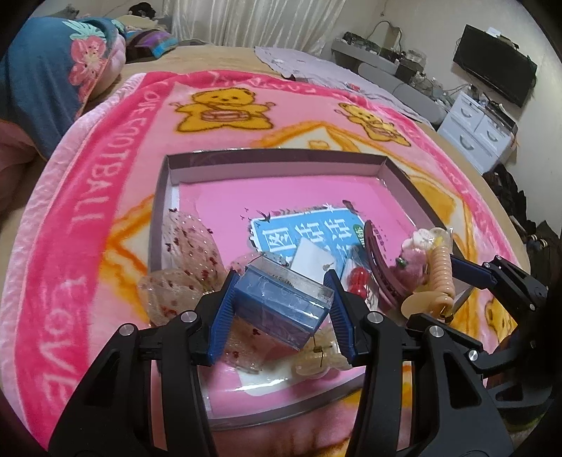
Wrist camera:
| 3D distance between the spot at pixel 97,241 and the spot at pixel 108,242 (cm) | 1.5 |
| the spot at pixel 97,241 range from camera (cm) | 15.2 |
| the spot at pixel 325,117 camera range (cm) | 42.4 |
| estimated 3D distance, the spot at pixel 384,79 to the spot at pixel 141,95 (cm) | 216.4 |
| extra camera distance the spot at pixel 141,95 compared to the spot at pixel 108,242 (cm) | 16.4 |
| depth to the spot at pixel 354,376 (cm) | 12.6 |
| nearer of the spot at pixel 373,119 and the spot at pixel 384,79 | spot at pixel 373,119 |
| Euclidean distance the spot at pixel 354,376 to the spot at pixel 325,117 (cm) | 45.8 |
